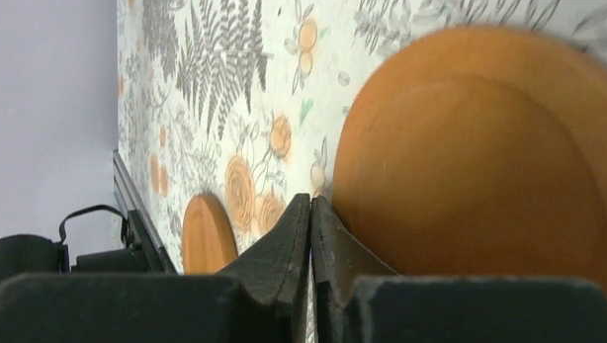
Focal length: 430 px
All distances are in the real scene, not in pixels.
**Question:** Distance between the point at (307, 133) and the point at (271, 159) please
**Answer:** Roughly 3 cm.

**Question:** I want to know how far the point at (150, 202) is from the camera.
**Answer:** Its depth is about 43 cm.

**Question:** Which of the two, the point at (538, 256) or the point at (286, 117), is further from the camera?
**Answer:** My answer is the point at (286, 117).

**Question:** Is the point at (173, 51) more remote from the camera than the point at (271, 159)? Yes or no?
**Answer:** Yes

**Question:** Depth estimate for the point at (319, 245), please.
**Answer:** Looks like 10 cm.

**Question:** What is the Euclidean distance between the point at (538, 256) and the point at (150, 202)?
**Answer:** It's about 40 cm.

